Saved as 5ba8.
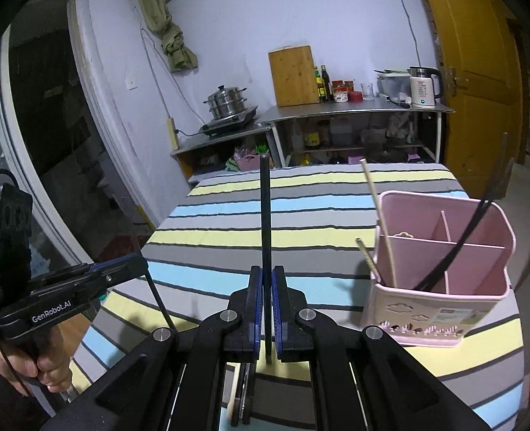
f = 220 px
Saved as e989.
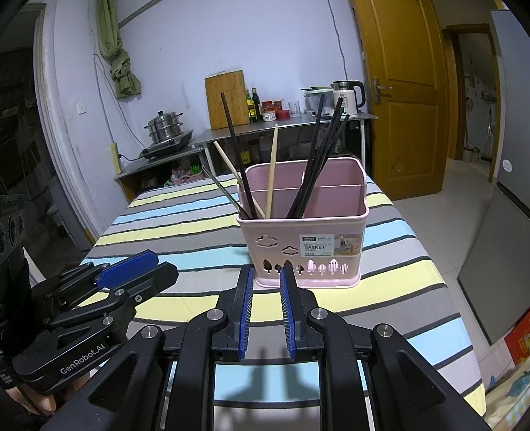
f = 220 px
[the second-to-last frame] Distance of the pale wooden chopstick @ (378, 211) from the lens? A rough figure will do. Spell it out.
fifteen centimetres
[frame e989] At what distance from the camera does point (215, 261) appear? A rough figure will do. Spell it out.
thirty-five centimetres
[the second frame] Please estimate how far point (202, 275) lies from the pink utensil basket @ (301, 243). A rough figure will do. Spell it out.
eighteen centimetres
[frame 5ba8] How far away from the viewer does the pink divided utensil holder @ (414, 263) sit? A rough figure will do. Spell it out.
sixteen centimetres
